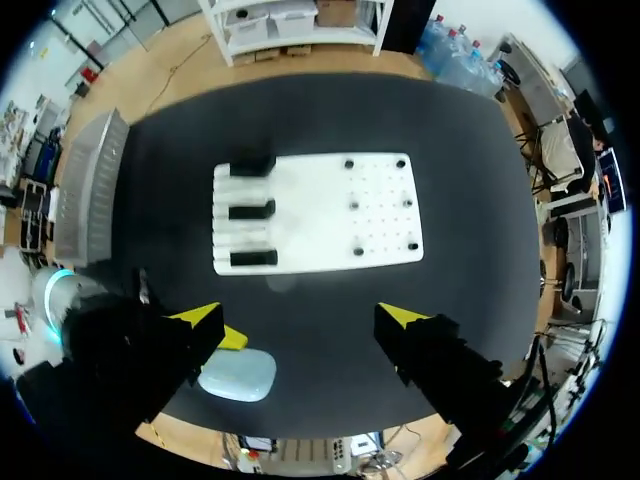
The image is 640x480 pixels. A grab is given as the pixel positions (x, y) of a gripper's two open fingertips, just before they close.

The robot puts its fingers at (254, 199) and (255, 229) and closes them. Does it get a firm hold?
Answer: Yes

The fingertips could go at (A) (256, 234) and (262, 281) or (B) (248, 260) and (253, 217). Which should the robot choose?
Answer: A

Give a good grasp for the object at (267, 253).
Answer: [[257, 243], [258, 273]]

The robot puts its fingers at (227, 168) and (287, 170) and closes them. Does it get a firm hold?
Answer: Yes

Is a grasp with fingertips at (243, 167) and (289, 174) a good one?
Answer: No

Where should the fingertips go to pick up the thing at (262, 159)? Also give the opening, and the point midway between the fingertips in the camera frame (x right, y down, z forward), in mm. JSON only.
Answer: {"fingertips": [[255, 186], [256, 157]], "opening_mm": 44, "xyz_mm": [-72, -86, 279]}

